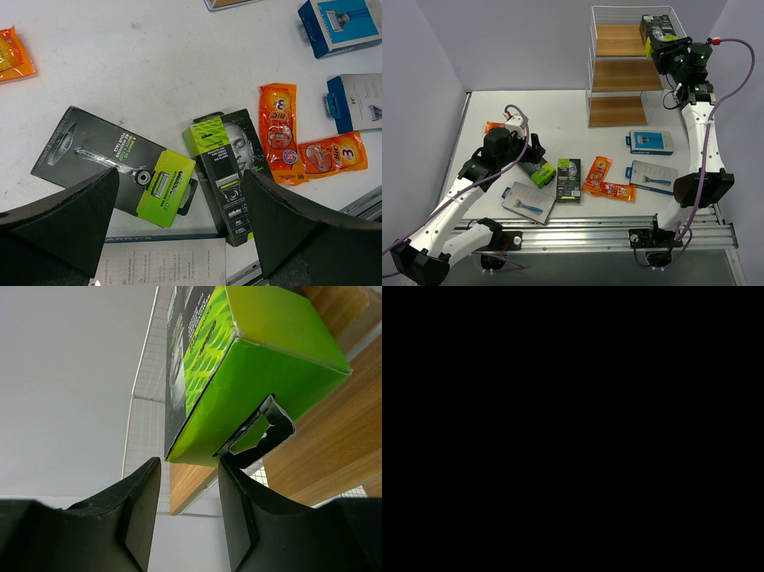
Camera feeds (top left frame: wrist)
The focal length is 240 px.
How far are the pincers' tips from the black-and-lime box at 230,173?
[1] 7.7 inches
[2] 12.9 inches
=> 1
